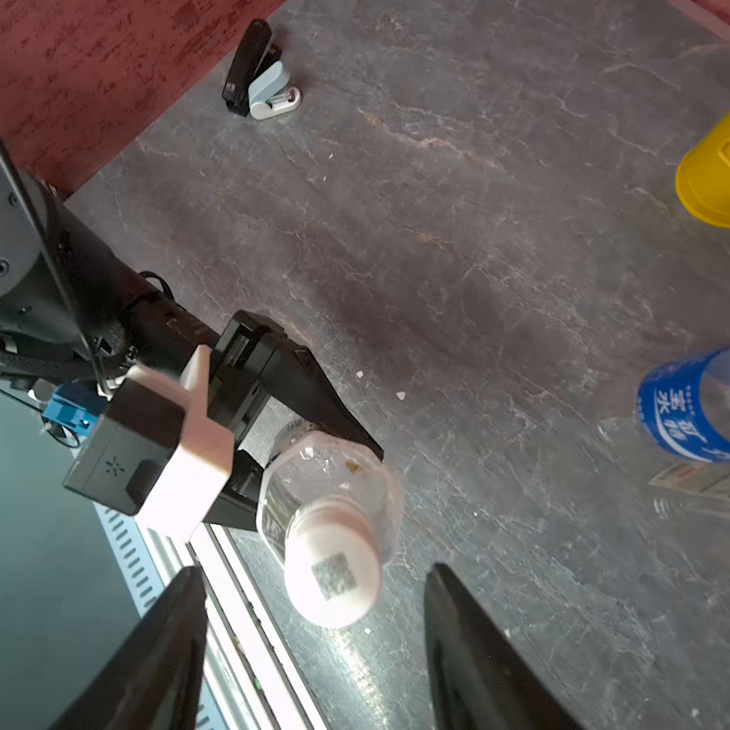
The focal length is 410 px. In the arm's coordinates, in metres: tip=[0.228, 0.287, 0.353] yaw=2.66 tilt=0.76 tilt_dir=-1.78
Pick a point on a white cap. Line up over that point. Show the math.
White cap: pixel (330, 549)
Going straight down, the gripper lands at: (334, 566)
Offset right in the picture ≈ -0.001 m
Offset up in the picture ≈ 0.004 m
Picture right, in the arm's axes = (cos(yaw), sin(yaw)) = (cos(2.66), sin(2.66)) = (-0.886, 0.463)
Picture up, in the arm's axes = (-sin(yaw), cos(yaw)) = (-0.463, -0.886)
Move = offset right × picture right + offset up × picture up = -0.001 × (-0.886, 0.463) + 0.004 × (-0.463, -0.886) = (-0.001, -0.004) m
New position = tip + move = (0.228, 0.287) + (-0.001, -0.004) = (0.227, 0.283) m
Distance to move = √((-0.001)² + (-0.004)²) = 0.004 m
Lined up before the move (within 0.02 m)? 0.004 < 0.02, so yes
